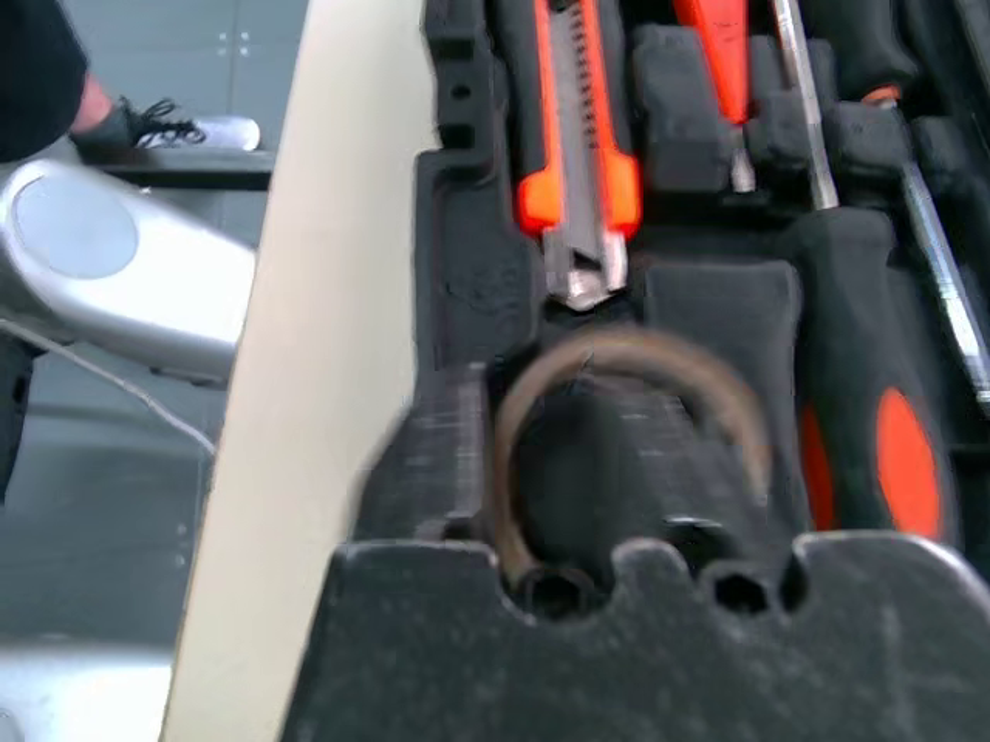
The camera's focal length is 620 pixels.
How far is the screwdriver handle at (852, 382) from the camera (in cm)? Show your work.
Physical size ≈ 2.2 cm
Edge pixels: (802, 393), (912, 371)
Size in the image = sqrt((912 - 802)^2 + (393 - 371)^2) = 112 px
Depth = focal length * physical size / size in the image = 620 * 2.2 / 112 = 12.2 cm
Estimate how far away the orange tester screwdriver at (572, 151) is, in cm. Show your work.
Physical size ≈ 2.9 cm
Edge pixels: (515, 158), (631, 145)
Size in the image = sqrt((631 - 515)^2 + (158 - 145)^2) = 117 px
Depth = focal length * physical size / size in the image = 620 * 2.9 / 117 = 15.4 cm
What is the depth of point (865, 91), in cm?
15.9
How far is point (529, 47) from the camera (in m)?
0.156
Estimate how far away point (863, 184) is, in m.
0.149
